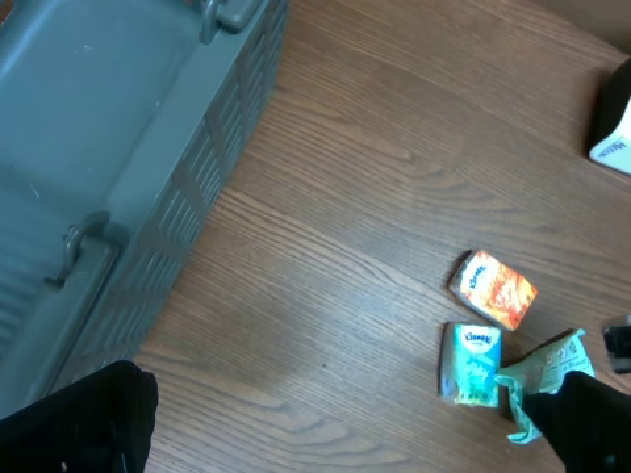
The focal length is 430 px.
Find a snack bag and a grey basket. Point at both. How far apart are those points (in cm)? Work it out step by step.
Snack bag: pixel (496, 291), depth ≈ 42.1 cm
Grey basket: pixel (97, 93), depth ≈ 39.3 cm
Difference across the image ≈ 42.2 cm
Depth difference = 42.1 - 39.3 = 2.8 cm
Distance = √(difference across the image² + depth difference²) = √(42.2² + 2.8²) = 42.3 cm
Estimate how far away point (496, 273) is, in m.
0.424
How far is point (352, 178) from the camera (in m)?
0.447
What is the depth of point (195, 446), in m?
0.384
